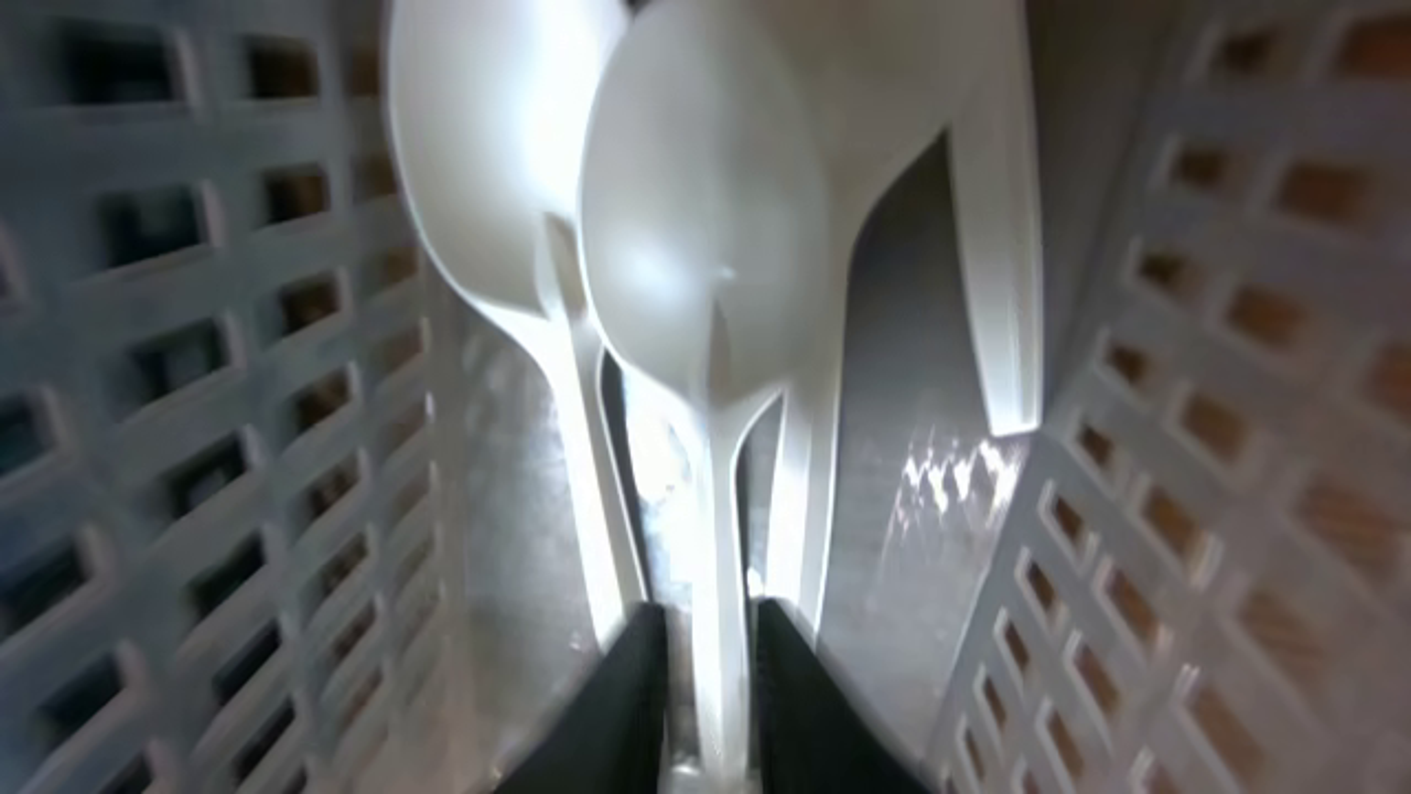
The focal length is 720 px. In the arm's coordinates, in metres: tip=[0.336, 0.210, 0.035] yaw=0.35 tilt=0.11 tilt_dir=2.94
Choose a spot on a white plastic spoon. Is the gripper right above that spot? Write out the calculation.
White plastic spoon: at (702, 230)
Where the gripper would land: (715, 531)
Offset right in the image ≈ -0.002 m
Offset up in the image ≈ 0.053 m
Image right, in the arm's axes = (cos(yaw), sin(yaw)) = (cos(0.35), sin(0.35)) = (0.939, 0.343)
Image up, in the arm's axes = (-sin(yaw), cos(yaw)) = (-0.343, 0.939)
Move = offset right × image right + offset up × image up = -0.002 × (0.939, 0.343) + 0.053 × (-0.343, 0.939) = (-0.020, 0.049) m
New position = tip + move = (0.336, 0.210) + (-0.020, 0.049) = (0.316, 0.259) m
Length of the move = √((-0.020)² + 0.049²) = 0.053 m
Lined up (within 0.02 m)? 0.053 ≥ 0.02, so no
